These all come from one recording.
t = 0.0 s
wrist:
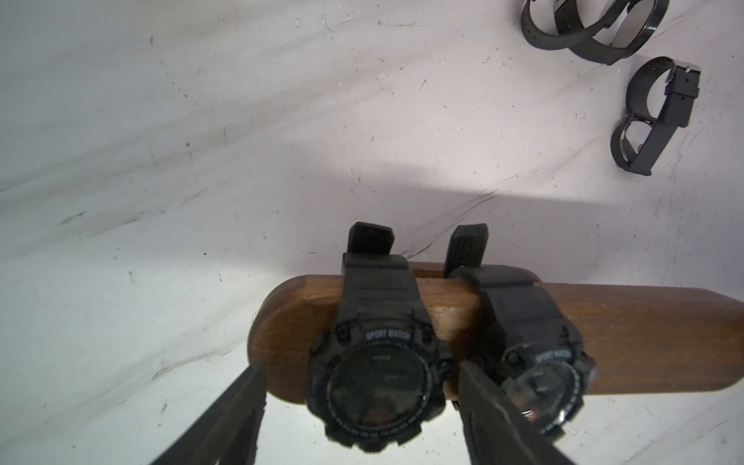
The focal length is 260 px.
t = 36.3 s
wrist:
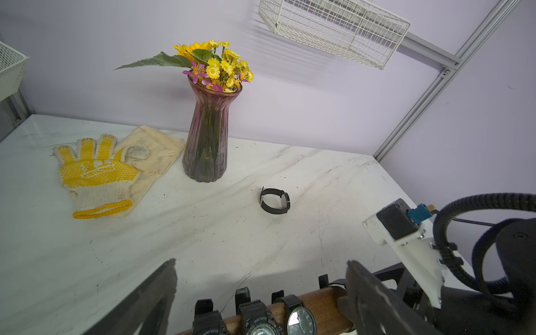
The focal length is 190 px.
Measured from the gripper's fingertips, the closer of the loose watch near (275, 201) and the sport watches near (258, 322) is the sport watches.
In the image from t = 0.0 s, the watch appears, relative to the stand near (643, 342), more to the left.
